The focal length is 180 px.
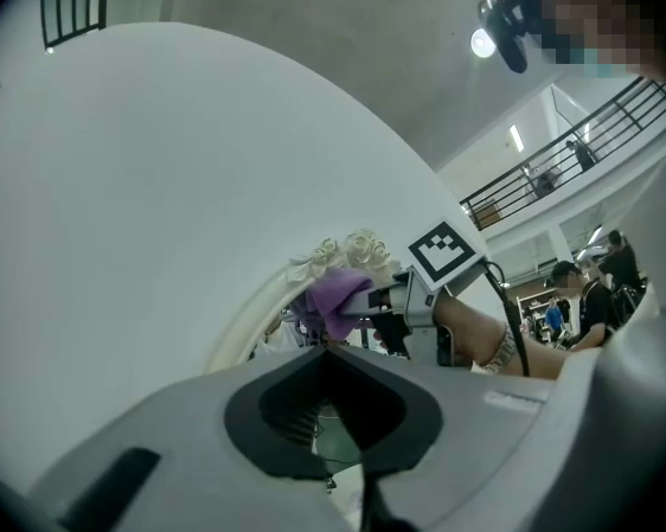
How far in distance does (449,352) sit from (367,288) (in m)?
0.131

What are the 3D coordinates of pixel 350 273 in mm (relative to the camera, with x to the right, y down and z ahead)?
(26, 11, 267)

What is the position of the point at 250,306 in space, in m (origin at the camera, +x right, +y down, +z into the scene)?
(-0.105, 0.053, 0.213)

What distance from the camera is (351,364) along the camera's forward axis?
8.4cm

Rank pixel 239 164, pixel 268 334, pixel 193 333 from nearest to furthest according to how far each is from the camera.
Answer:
pixel 193 333, pixel 268 334, pixel 239 164

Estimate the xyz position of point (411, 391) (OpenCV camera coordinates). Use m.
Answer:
(0.031, 0.049, 0.060)

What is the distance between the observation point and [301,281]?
261 mm

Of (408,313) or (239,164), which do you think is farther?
(239,164)

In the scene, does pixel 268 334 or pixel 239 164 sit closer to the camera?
pixel 268 334

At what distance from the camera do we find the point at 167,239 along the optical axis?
0.585ft

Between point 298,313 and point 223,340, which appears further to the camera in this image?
point 298,313

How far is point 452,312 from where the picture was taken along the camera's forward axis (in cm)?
17.8

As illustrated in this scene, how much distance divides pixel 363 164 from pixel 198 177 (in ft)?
1.585

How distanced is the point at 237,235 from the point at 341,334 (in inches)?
8.39

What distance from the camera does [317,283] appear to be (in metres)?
0.270

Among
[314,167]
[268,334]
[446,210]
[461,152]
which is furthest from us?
[461,152]

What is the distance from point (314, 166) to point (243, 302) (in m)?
0.344

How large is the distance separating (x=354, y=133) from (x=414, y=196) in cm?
35.5

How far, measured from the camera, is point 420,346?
0.180m

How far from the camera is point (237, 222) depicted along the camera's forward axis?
24.2 cm

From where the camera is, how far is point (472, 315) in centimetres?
17.3

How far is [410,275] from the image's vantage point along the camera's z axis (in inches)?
7.44

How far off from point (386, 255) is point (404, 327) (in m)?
0.173
